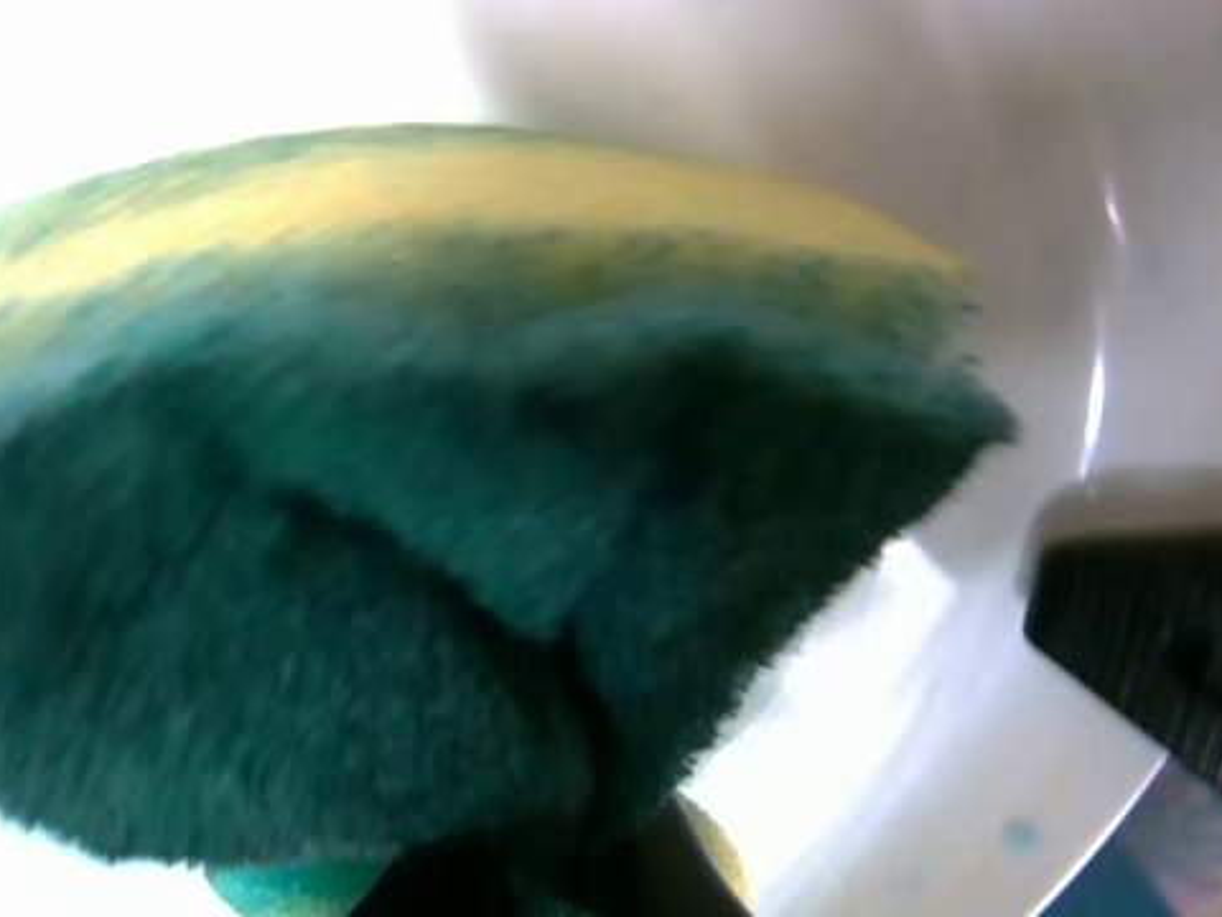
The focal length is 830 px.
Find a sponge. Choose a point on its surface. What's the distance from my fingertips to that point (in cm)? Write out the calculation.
Where the fingertips would meet: pixel (547, 753), depth ≈ 9.5 cm
Sponge: pixel (378, 510), depth ≈ 7.2 cm
Forward = object depth - fingertip depth = 7.2 - 9.5 = -2.3 cm
Right of the fingertips ≈ -1.4 cm
Down from the fingertips ≈ -2.9 cm
Total distance = √(forward² + right² + down²) = √((-2.3)² + (-1.4)² + (-2.9)²) = 4.0 cm
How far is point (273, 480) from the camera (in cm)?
7.1
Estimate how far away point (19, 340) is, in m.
0.067
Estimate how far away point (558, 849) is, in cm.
6.5
